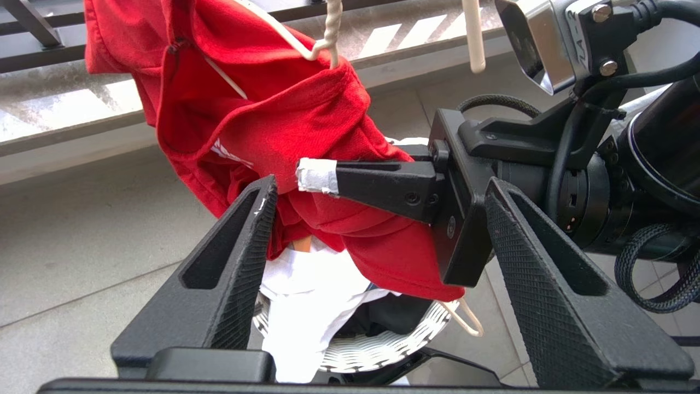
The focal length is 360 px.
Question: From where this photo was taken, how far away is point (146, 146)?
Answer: 75.1 centimetres.

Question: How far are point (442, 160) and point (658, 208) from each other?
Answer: 11.0 centimetres.

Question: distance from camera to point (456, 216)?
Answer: 17.3 centimetres.

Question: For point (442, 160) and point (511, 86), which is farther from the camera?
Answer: Point (511, 86).

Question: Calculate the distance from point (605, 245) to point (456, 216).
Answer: 9.0 centimetres.

